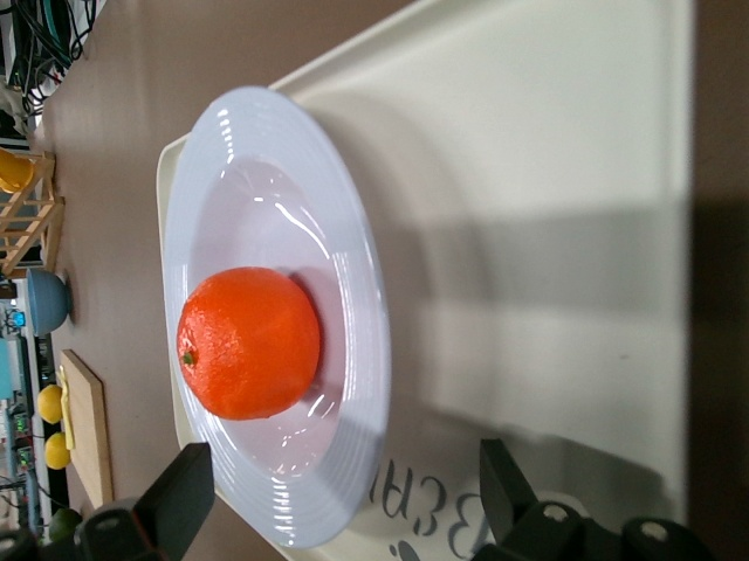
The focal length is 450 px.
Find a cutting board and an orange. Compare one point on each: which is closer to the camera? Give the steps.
Cutting board: at (89, 456), depth ≈ 77.2 cm
Orange: at (248, 330), depth ≈ 19.9 cm
Depths: 19.9 < 77.2
Answer: orange
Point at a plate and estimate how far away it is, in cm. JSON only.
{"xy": [263, 198], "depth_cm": 25.2}
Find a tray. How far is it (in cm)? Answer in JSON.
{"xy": [510, 134], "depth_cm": 14.7}
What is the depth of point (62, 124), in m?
0.773
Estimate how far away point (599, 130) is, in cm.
12.6
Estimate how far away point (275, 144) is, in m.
0.201
